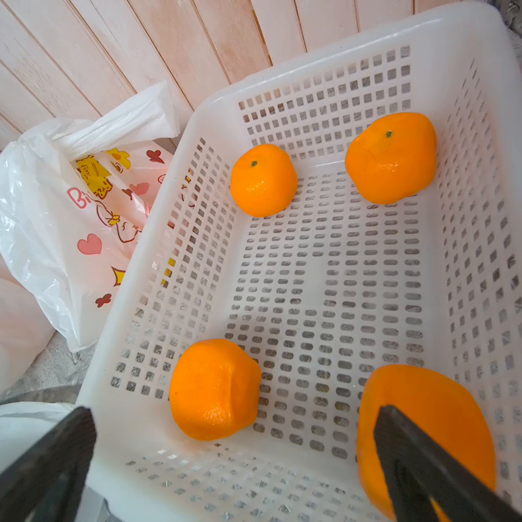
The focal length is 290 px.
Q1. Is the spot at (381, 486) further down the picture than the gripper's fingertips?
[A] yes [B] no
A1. [A]

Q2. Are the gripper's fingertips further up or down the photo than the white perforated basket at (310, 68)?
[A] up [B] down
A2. [B]

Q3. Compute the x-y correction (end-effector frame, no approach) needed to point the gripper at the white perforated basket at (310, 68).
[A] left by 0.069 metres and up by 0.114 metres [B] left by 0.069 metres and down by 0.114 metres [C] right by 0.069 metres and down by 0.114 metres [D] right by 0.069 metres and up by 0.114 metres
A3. [D]

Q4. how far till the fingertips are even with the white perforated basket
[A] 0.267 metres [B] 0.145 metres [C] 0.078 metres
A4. [A]

